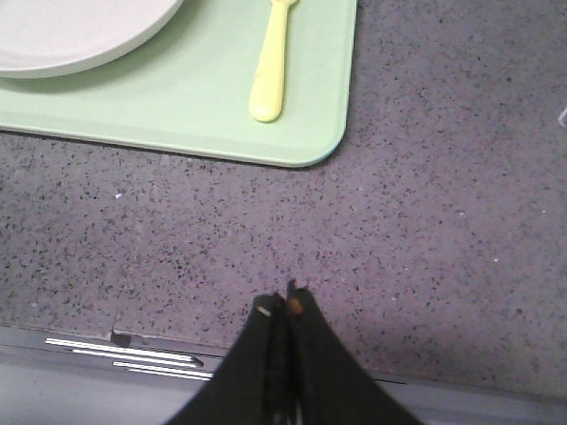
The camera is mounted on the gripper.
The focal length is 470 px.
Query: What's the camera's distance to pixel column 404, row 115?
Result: Approximately 329 millimetres
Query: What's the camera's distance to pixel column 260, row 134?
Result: Approximately 318 millimetres
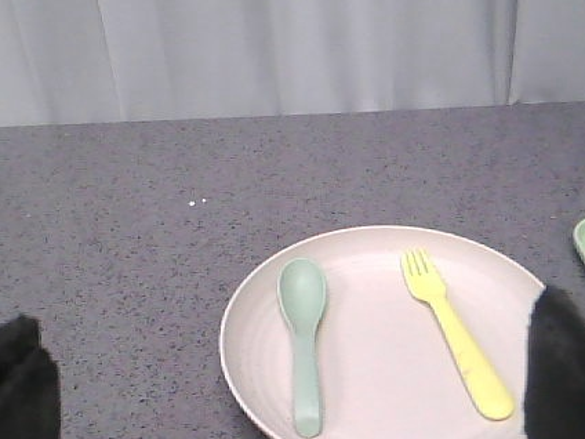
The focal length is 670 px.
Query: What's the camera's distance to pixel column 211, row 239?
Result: Approximately 581 millimetres
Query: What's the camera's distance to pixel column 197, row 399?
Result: Approximately 438 millimetres
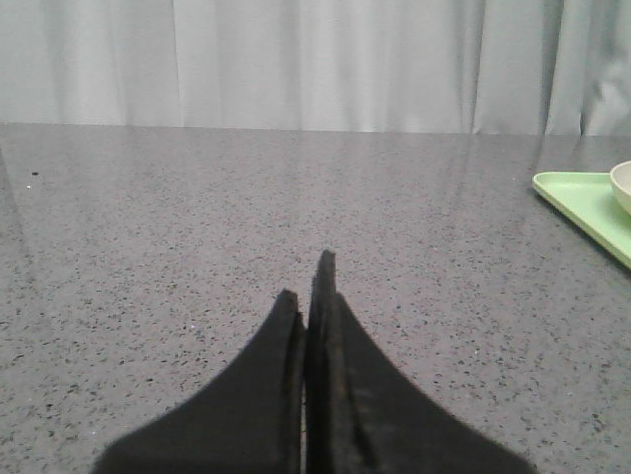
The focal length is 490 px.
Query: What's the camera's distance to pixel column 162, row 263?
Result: Approximately 346 millimetres
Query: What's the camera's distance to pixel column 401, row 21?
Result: Approximately 672 millimetres
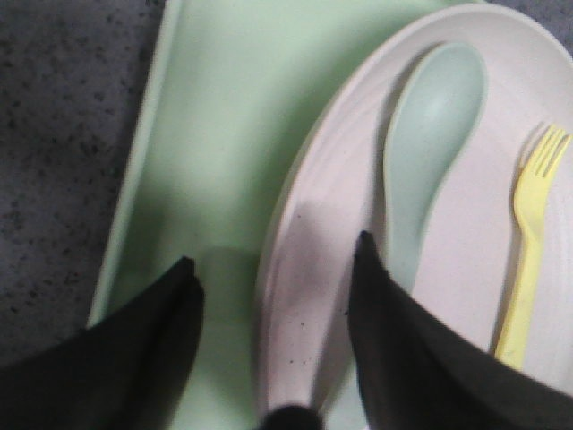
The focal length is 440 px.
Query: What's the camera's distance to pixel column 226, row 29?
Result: Approximately 135 millimetres
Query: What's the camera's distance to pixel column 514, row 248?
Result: Approximately 227 millimetres
